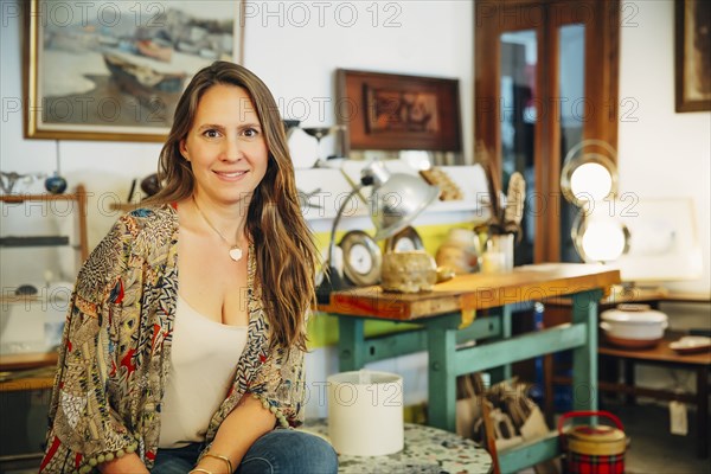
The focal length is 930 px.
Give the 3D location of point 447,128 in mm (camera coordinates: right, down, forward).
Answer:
(438, -517, 4430)

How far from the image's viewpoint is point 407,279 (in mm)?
3129

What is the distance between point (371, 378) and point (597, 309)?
6.74ft

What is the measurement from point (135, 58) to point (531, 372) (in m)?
2.82

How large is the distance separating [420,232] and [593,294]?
807 millimetres

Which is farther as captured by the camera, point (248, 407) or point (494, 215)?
point (494, 215)

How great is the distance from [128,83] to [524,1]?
2.43 metres

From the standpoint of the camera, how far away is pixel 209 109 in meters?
2.21

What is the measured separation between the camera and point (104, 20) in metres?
3.19

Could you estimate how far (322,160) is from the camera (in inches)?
140

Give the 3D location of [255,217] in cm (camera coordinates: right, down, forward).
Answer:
(-25, -5, 235)

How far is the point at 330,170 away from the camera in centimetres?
350

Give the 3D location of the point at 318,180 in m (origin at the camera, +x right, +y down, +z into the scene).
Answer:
(-0.14, -0.21, 3.46)

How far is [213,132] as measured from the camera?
2.23 m

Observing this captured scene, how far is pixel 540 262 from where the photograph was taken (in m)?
4.97

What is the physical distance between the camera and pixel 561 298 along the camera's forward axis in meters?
4.71

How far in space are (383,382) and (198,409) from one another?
1028 mm

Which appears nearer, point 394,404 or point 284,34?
point 394,404

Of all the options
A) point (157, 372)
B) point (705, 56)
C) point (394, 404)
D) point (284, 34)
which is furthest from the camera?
point (705, 56)

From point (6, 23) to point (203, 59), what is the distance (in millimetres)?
689

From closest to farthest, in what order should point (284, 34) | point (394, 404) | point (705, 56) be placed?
point (394, 404), point (284, 34), point (705, 56)

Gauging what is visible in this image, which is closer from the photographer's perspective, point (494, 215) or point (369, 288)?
point (369, 288)

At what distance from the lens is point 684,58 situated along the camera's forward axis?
15.3 ft
